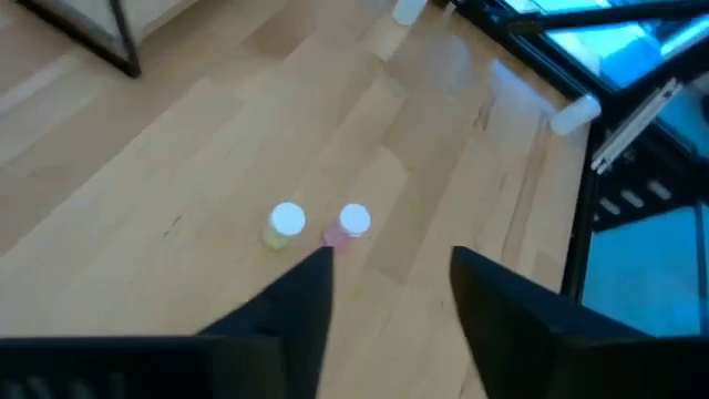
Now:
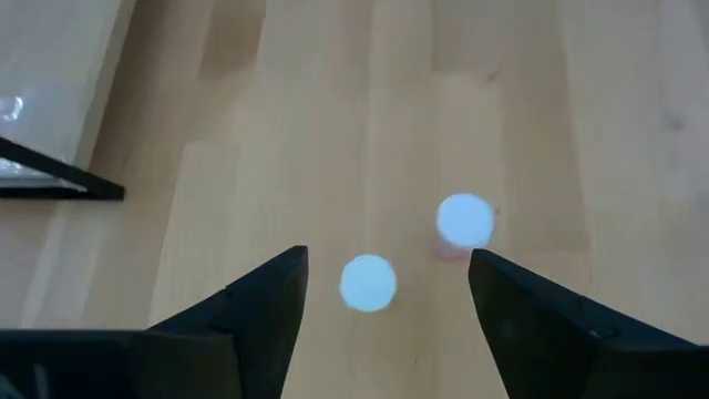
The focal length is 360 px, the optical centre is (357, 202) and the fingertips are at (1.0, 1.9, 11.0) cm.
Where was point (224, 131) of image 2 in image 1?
[235, 88]
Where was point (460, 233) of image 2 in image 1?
[350, 222]
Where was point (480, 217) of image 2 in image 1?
[364, 221]
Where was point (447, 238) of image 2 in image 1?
[342, 221]
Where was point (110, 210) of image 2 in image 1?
[118, 78]
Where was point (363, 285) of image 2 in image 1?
[285, 217]
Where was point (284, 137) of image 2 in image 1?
[273, 117]
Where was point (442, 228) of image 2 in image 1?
[342, 215]
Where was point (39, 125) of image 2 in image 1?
out of view
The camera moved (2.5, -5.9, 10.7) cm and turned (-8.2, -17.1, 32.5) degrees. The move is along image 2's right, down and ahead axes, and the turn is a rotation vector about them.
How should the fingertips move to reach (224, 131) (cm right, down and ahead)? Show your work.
In image 1: (235, 88)
Lens distortion: small
Corrected for the turn = (235, 88) rotated by (8.2, 17.1, -32.5) degrees = (285, 95)
Shift in x = 285 - 224 = 61 px
Pixels from centre = 285 - 357 = -72 px
Depth = (focal length * move right - pixels from centre * move ahead) / shift = (360 * 2.5 - (-72) * 10.7) / 61 = (900 - (-770.4)) / 61 = 1670.4 / 61 = 27.4 cm
Right of the camera = (x - centre x) * depth / focal length = (224 - 357) * 27.4 / 360 = -10.1 cm
Down from the camera = (y - centre y) * depth / focal length = (131 - 202) * 27.4 / 360 = -5.4 cm
From the fingertips = (right, down, depth) - fingertips = (-10.1, -5.4, 27.4) - (1.0, 1.9, 11.0) = (-11.1, -7.3, 16.4) cm
Would closing now pinch that exact spot? no
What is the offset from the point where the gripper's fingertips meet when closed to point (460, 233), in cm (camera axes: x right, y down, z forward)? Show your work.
In image 1: (350, 222)
Lens distortion: small
Corrected for the turn = (350, 222) rotated by (8.2, 17.1, -32.5) degrees = (452, 142)
Shift in y = 142 - 233 = -91 px
Pixels from centre = 142 - 202 = -60 px
Depth = (focal length * move down - pixels from centre * move ahead) / shift = (360 * (-5.9) - (-60) * 10.7) / (-91) = (-2124 - (-642)) / (-91) = -1482 / (-91) = 16.3 cm
Right of the camera = (x - centre x) * depth / focal length = (460 - 357) * 16.3 / 360 = 4.7 cm
Down from the camera = (y - centre y) * depth / focal length = (233 - 202) * 16.3 / 360 = 1.4 cm
From the fingertips = (right, down, depth) - fingertips = (4.7, 1.4, 16.3) - (1.0, 1.9, 11.0) = (3.7, -0.5, 5.3) cm
Would closing now pinch that exact spot? no
